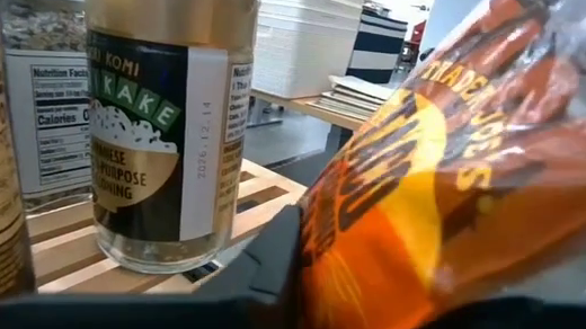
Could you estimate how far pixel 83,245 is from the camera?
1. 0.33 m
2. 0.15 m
2
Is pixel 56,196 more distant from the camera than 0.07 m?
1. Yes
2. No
1
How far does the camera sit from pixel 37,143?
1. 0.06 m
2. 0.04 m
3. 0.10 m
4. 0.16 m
4
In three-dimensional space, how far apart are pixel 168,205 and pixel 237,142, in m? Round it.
0.03 m
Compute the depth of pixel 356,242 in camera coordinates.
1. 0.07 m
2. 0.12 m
1
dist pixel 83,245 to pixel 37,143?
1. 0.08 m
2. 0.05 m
2
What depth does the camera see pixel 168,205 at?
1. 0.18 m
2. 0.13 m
2
